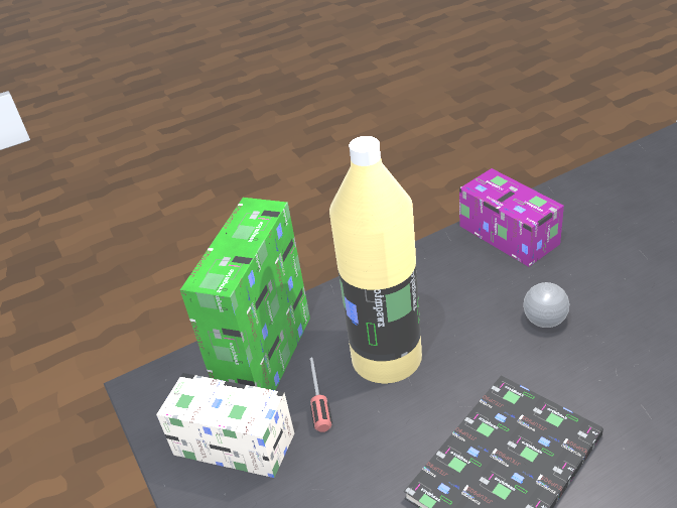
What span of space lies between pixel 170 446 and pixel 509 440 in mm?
375

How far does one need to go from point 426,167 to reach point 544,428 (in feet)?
6.902

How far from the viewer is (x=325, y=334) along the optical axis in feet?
3.279

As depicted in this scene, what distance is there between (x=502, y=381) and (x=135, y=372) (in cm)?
45.8

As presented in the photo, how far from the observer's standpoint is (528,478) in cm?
78.8

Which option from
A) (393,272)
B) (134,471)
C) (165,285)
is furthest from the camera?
(165,285)

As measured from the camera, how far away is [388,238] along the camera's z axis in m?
0.783

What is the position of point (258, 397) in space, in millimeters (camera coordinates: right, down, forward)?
(-86, 155, 835)

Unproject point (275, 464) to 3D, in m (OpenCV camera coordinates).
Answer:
(-0.068, 0.228, 0.840)

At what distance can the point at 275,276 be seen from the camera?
2.930 ft

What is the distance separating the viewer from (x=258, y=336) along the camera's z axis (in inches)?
34.13

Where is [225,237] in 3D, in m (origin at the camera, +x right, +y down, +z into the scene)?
(-0.126, -0.018, 0.862)

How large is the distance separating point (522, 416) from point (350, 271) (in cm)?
25.3

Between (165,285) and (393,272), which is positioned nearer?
(393,272)

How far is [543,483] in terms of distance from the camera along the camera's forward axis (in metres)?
0.782

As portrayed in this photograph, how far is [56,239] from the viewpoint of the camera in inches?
109.46

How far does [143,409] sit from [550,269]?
0.561 meters

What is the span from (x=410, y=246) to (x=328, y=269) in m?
1.681

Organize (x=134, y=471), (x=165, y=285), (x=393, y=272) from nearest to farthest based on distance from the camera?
(x=393, y=272) → (x=134, y=471) → (x=165, y=285)

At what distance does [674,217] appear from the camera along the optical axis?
1.097m

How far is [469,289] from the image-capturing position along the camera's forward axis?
40.59 inches

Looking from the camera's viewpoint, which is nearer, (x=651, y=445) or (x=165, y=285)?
(x=651, y=445)
